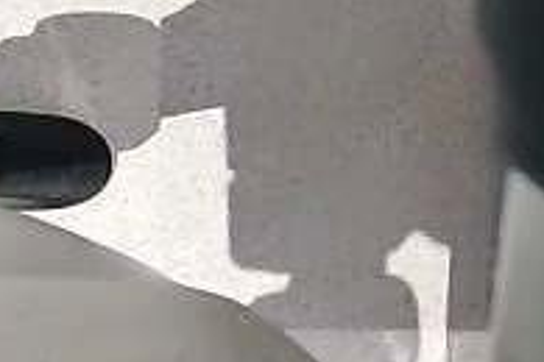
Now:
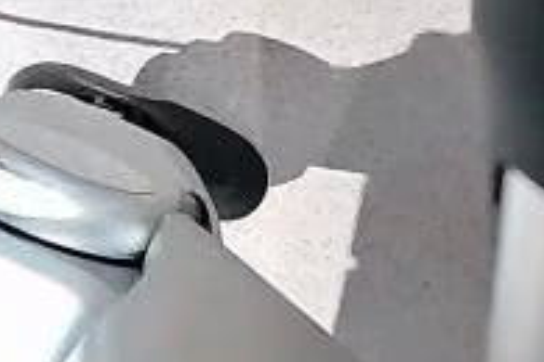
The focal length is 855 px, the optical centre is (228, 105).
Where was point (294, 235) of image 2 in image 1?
[157, 184]
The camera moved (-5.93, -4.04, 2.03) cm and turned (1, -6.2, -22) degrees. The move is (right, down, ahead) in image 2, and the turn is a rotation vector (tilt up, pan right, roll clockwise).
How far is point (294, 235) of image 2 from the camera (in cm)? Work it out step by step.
Same point in image 1: (157, 184)
Lens distortion: small
Without the rotation = (157, 184) rotated by (-1, 6.2, 22) degrees = (220, 184)
Parallax in x = 220 − 294 = -74 px
Pixels from centre = 220 − 228 = -8 px
Depth = (focal length × move right − pixels from centre × move ahead) ÷ parallax = (855 × (-5.93) − (-8) × 2.03) ÷ (-74) = (-5070.15 − (-16.24)) ÷ (-74) = -5053.91 ÷ (-74) = 68.3 cm
